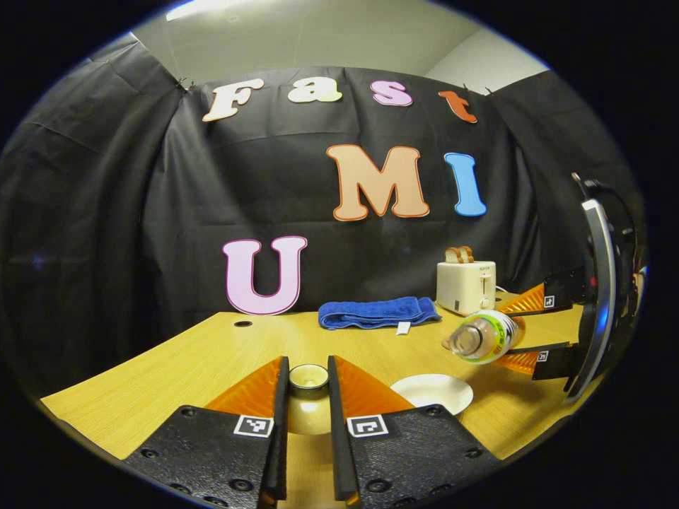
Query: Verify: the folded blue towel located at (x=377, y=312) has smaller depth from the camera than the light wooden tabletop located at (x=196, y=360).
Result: No
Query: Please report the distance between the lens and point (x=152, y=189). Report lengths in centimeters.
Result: ~57.5 cm
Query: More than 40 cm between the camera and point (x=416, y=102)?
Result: Yes
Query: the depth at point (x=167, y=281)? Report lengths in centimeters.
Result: ~59.9 cm
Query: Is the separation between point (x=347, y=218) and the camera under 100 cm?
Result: Yes
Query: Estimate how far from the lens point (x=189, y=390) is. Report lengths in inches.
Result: ~7.8 in
